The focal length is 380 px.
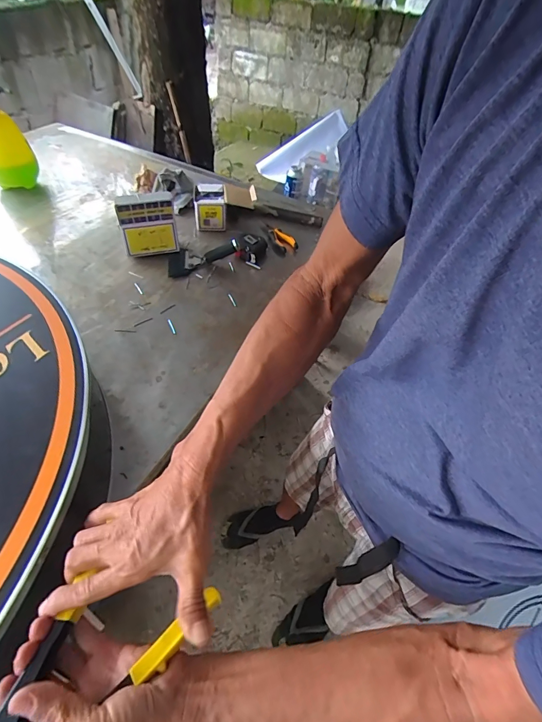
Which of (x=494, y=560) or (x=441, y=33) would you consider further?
(x=494, y=560)

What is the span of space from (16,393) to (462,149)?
0.521 metres

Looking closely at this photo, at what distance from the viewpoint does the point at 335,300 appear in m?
0.404

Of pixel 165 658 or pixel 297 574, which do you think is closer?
pixel 165 658

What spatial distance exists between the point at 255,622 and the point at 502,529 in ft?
3.358

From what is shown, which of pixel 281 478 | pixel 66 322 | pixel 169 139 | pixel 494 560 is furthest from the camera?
pixel 169 139

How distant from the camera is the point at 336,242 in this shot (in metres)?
0.355

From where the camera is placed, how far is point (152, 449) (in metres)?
0.608

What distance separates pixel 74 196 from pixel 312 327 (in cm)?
104.4

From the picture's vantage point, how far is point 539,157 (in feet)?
0.591

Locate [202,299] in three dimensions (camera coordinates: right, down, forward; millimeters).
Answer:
(-156, -140, 859)

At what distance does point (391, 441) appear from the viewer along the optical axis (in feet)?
1.183

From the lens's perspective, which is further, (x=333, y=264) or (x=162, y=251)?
(x=162, y=251)

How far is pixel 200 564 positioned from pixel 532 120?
36.5 cm

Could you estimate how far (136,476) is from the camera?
0.575 meters

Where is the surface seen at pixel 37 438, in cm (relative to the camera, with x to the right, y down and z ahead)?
(-26.6, 8.8, 43.3)

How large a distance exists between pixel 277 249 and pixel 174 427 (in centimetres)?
59.5

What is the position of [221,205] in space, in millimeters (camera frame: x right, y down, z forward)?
(-135, -423, 1027)

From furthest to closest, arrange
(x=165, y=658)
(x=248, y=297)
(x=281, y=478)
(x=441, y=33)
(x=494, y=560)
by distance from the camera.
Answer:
(x=281, y=478) → (x=248, y=297) → (x=494, y=560) → (x=165, y=658) → (x=441, y=33)

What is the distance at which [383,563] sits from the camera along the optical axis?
421 millimetres

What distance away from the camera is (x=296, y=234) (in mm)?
1075

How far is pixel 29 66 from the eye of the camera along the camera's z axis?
73.83 inches

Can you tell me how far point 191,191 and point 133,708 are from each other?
1.170 m
